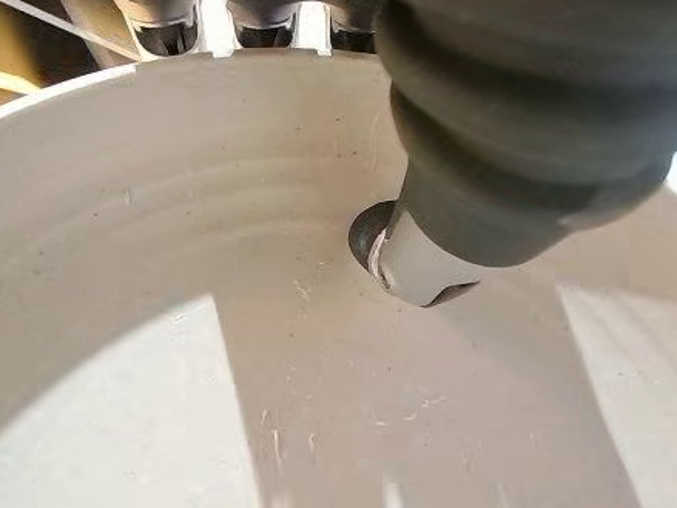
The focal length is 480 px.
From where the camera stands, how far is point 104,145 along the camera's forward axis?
4.18 inches

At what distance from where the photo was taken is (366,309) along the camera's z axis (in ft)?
0.405

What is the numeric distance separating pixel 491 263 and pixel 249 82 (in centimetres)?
6.7

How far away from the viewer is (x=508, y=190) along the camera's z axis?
0.068 meters

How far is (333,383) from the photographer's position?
115 millimetres

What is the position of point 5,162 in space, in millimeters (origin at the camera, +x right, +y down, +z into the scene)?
(-71, -19, 96)

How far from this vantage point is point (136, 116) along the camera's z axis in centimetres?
10.6

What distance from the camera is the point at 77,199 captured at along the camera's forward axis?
0.358 ft

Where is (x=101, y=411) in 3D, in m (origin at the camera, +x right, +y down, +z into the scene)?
(-0.054, 0.036, 0.107)

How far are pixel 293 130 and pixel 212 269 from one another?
41 mm

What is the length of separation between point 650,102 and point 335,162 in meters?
0.077

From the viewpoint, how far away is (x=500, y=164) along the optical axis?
66 millimetres

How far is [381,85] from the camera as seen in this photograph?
11.3 cm

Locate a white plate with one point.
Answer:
(255, 426)

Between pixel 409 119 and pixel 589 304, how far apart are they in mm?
86
